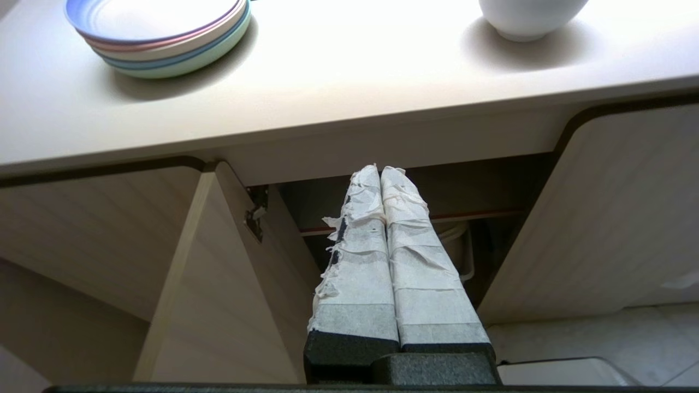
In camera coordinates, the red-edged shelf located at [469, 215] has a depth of 74.9 centimetres.
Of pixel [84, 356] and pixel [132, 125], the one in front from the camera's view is pixel [132, 125].
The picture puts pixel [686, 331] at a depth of 98.7 centimetres.
